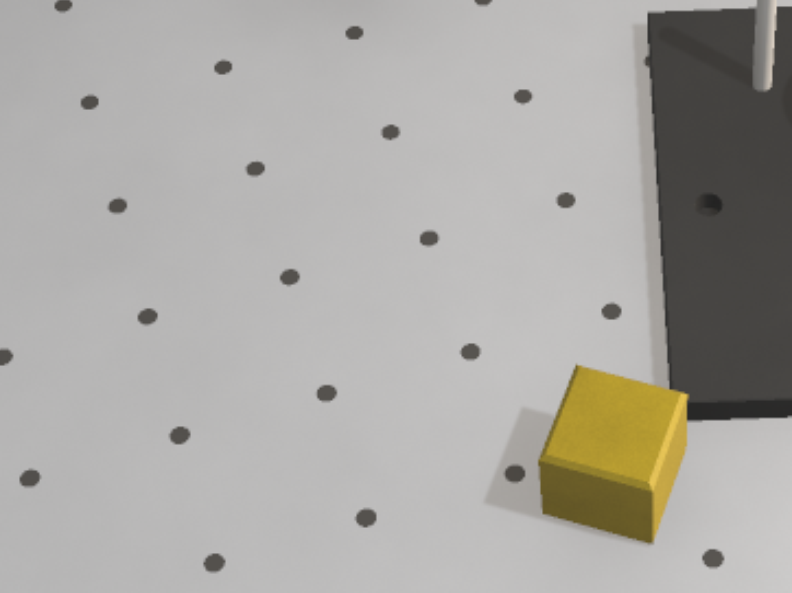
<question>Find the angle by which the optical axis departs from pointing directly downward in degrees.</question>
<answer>35</answer>
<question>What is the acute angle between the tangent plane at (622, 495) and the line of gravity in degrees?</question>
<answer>0</answer>
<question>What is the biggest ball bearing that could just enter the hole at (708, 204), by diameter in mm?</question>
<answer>8</answer>
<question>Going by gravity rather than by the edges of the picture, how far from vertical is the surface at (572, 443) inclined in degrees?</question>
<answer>90</answer>
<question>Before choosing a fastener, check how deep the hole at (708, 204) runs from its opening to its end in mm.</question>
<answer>7</answer>
